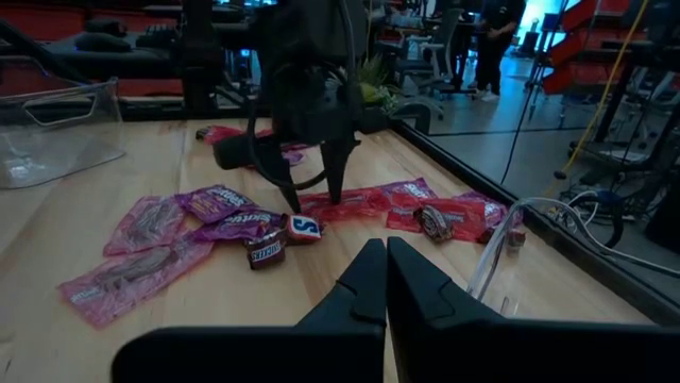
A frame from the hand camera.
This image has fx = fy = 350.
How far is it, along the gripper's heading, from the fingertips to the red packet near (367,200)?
30.2 centimeters along the approach axis.
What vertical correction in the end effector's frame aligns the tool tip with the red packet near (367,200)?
Go 10.3 centimeters down.
